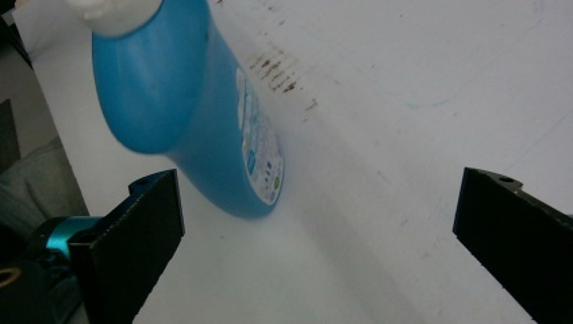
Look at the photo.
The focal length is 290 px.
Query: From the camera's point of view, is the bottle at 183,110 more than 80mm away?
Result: Yes
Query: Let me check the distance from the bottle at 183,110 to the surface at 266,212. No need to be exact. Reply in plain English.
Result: Roughly 137mm.
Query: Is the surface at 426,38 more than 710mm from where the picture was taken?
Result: No
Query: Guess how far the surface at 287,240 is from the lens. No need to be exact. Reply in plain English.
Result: Depth: 243mm.
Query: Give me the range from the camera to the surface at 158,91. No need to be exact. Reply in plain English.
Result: I'd estimate 117mm.
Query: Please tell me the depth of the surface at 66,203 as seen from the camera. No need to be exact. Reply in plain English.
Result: Estimated at 443mm.
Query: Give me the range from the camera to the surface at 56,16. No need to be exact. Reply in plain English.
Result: 458mm, roughly.
